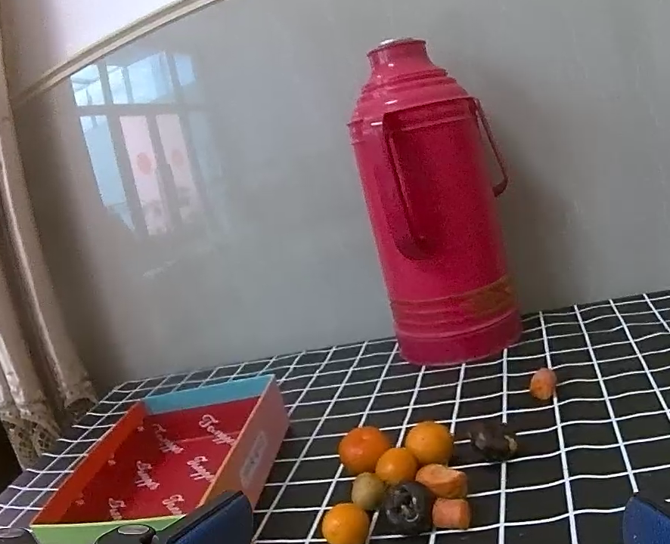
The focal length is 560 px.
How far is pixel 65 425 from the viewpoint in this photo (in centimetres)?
85.6

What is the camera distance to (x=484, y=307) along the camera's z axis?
0.597 metres

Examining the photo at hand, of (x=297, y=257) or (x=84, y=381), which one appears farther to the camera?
(x=84, y=381)

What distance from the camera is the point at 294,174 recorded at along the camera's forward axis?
764mm

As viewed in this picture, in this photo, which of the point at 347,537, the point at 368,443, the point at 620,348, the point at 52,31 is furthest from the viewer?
the point at 52,31

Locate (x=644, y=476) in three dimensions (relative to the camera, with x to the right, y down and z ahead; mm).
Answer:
(208, 136, 322)

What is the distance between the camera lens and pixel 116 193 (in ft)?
2.796

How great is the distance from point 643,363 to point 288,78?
566mm

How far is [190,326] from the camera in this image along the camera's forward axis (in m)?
0.863

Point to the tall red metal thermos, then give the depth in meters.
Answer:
(441, 208), 0.573 meters

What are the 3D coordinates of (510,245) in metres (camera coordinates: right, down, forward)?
(0.223, -0.037, 0.702)

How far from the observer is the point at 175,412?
0.588 m

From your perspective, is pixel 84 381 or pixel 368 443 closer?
pixel 368 443

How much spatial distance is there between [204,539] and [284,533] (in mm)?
314

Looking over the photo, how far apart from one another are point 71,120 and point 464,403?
0.766 meters

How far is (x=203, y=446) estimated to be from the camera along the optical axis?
56.2 centimetres

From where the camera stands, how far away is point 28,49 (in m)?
0.858

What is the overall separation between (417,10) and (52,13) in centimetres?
63.6
